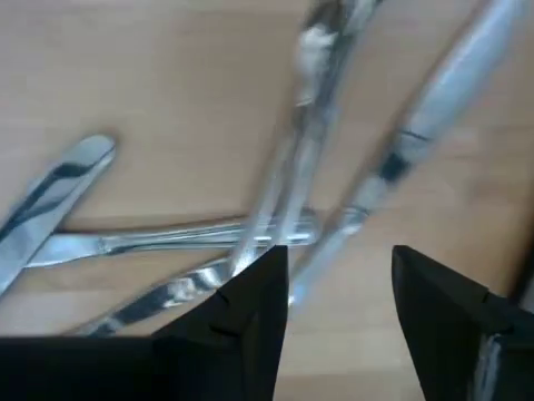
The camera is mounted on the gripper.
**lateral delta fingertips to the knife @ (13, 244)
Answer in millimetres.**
160 millimeters to the left.

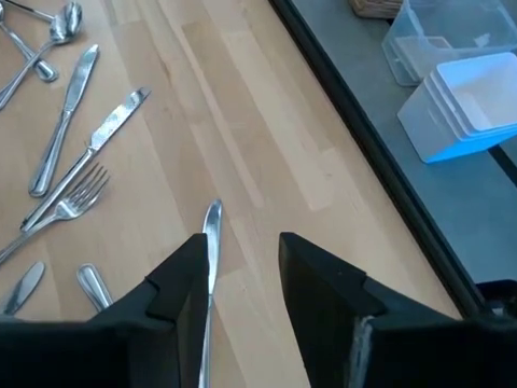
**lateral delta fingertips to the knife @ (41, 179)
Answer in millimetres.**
195 millimeters to the left.

